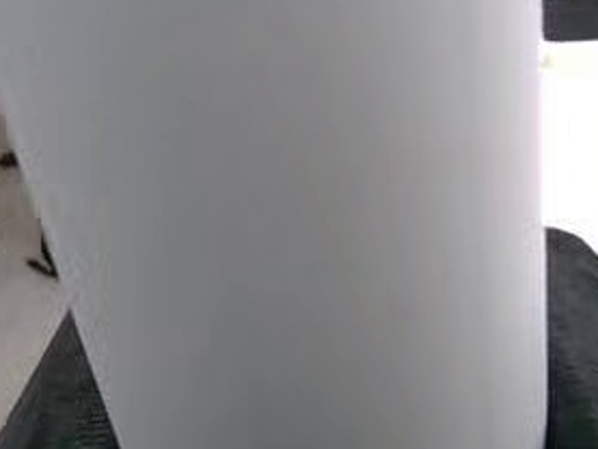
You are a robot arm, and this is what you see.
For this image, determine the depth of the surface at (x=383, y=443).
Somewhere near 5.5 cm.

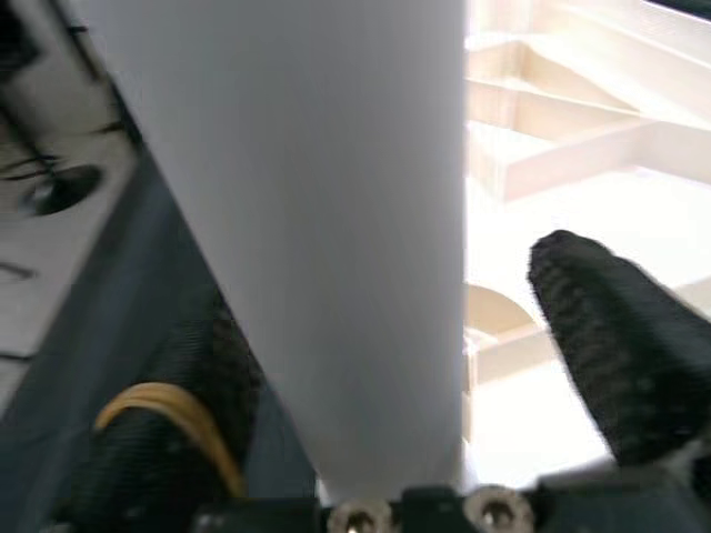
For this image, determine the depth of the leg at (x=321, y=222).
Somewhere near 5.4 cm.

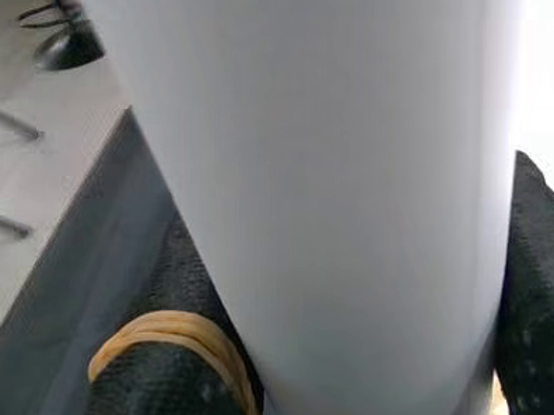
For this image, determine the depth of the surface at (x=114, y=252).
Somewhere near 35.3 cm.

